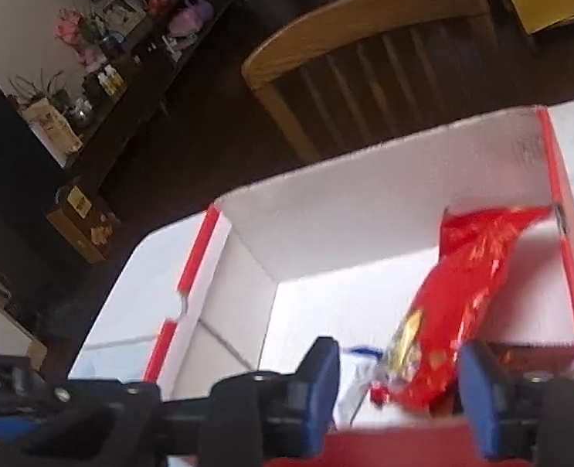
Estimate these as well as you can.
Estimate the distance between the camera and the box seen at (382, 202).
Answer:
Approx. 0.44 m.
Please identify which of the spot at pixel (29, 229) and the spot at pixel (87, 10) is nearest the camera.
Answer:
The spot at pixel (29, 229).
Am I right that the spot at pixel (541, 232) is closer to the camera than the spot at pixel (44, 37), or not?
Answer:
Yes.
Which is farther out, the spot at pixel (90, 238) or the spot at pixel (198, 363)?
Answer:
The spot at pixel (90, 238).
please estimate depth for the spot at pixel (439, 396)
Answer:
Approx. 0.32 m.
